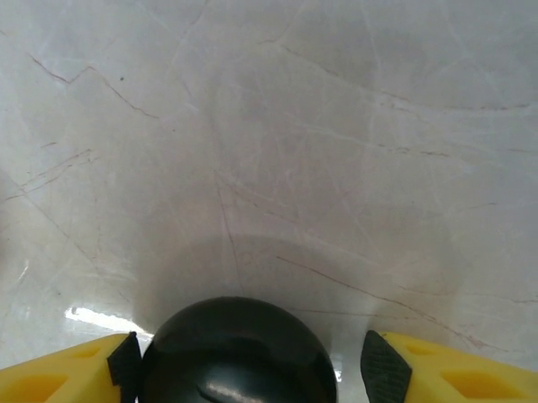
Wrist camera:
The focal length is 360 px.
With respect to the gripper tips, the lateral displacement of the black disc is 0.4 cm to the left.
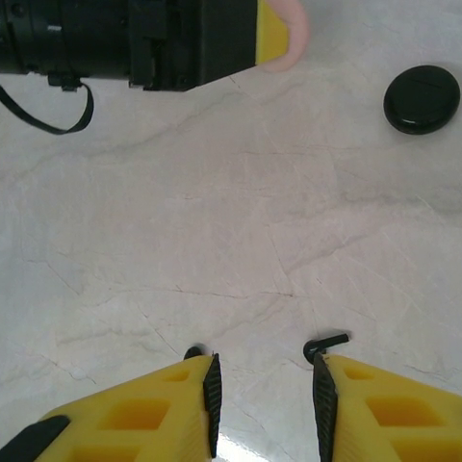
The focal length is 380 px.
With respect to the gripper tips, the lateral displacement of the black disc is 10.8 cm to the right.
